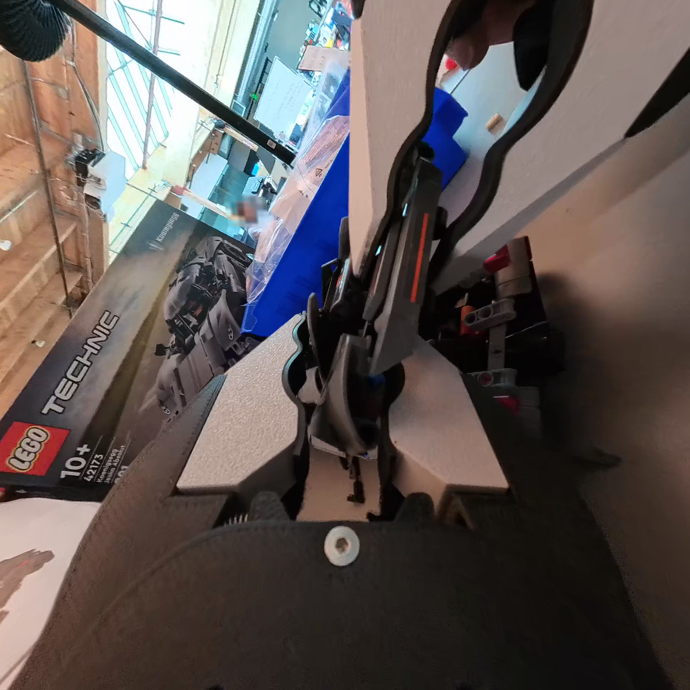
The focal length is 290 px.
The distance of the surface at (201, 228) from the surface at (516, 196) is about 48.4 centimeters.
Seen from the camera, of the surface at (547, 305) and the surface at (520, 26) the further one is the surface at (547, 305).
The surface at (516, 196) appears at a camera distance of 7.7 centimeters.
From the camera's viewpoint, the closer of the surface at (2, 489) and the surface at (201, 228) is the surface at (2, 489).
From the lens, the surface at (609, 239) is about 13.9 centimeters away.
